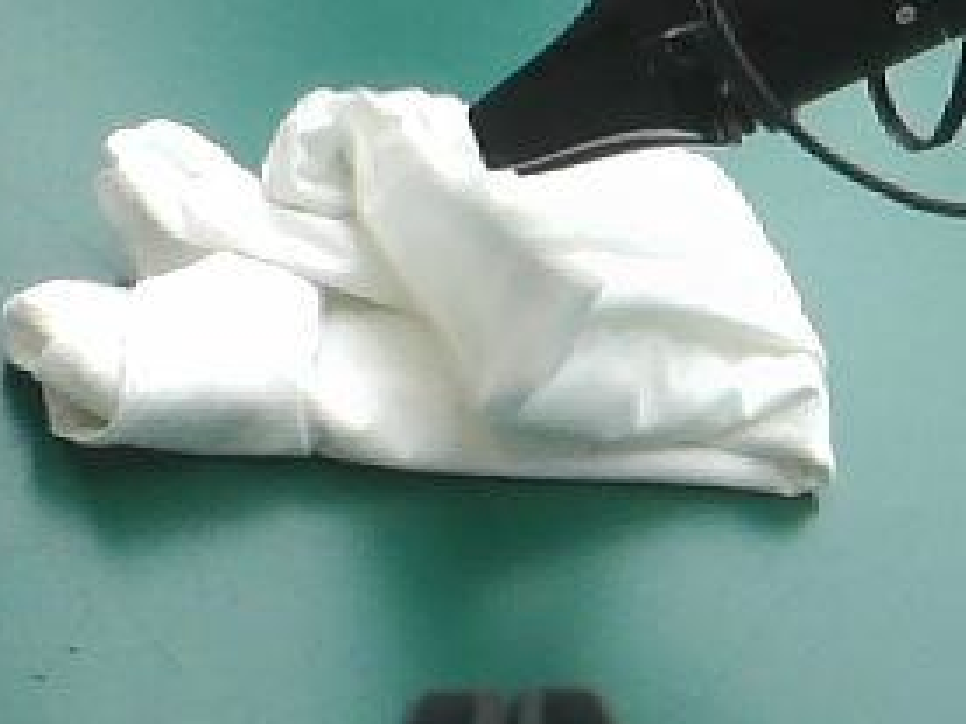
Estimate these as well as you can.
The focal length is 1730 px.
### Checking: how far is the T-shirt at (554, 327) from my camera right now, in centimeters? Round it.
57 cm

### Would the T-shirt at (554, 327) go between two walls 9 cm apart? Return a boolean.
false

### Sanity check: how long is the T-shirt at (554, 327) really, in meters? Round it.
0.25 m

